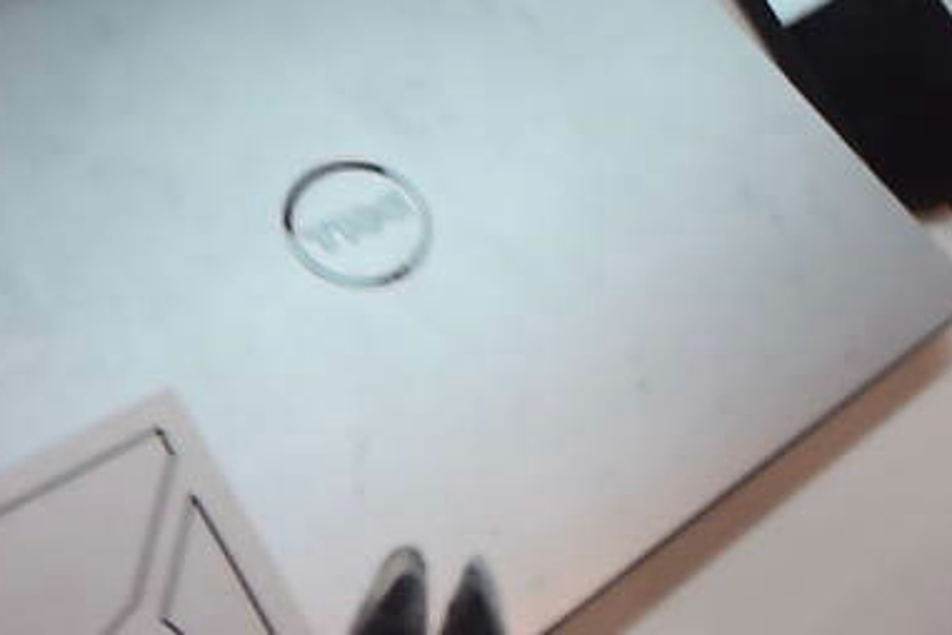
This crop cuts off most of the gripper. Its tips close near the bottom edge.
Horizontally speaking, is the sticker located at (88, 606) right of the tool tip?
no
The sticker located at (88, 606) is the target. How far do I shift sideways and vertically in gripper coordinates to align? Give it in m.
left 0.088 m, then down 0.120 m
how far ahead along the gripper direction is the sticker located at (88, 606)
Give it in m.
0.099 m
